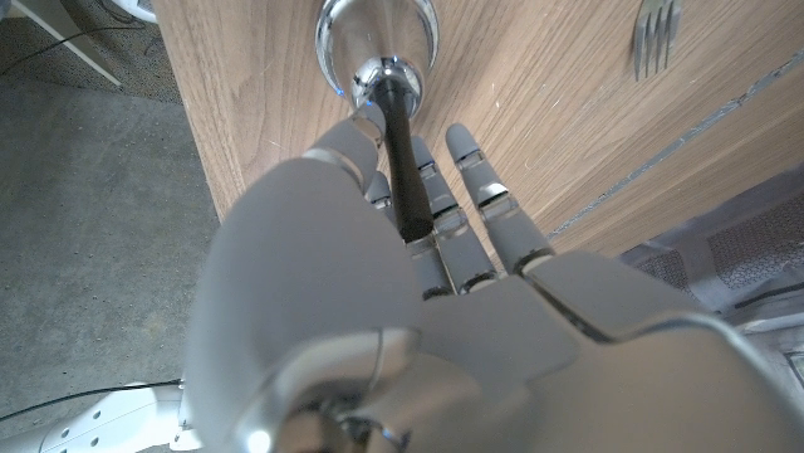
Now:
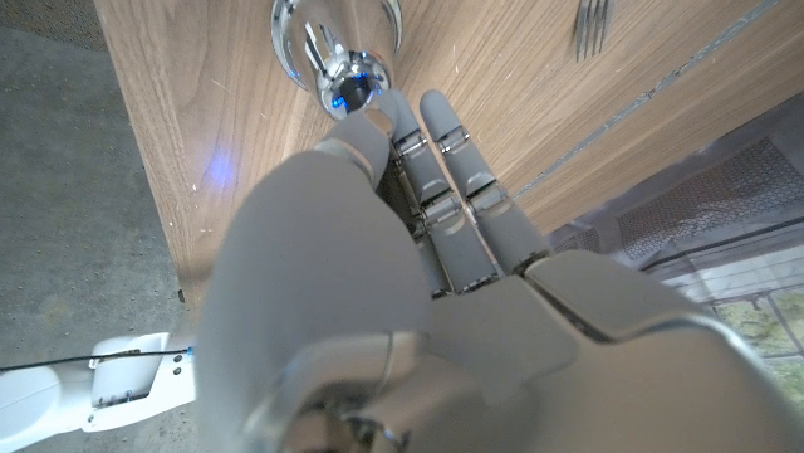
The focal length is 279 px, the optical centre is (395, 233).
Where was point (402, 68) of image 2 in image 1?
[440, 111]
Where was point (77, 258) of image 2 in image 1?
[170, 280]
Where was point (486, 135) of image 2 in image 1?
[535, 162]
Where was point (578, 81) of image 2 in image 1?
[641, 98]
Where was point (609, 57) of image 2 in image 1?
[679, 69]
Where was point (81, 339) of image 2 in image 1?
[171, 350]
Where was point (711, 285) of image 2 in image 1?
out of view
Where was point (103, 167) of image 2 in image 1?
[191, 202]
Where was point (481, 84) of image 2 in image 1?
[525, 115]
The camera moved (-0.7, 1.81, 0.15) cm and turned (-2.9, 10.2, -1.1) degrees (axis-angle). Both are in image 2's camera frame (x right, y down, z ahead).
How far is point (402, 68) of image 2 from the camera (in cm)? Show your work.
Match in image 1: (440, 111)
Lens distortion: small, but non-square pixels can throw off triangulation
Depth ≈ 22.2 cm
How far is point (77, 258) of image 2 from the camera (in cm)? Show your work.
Match in image 1: (170, 280)
Lens distortion: small
Corrected for the turn = (170, 280) rotated by (2.9, -10.2, 1.1) degrees = (75, 267)
Disparity in y = 267 - 258 = 9 px, too small to triangulate
Depth ≈ 70.8 cm
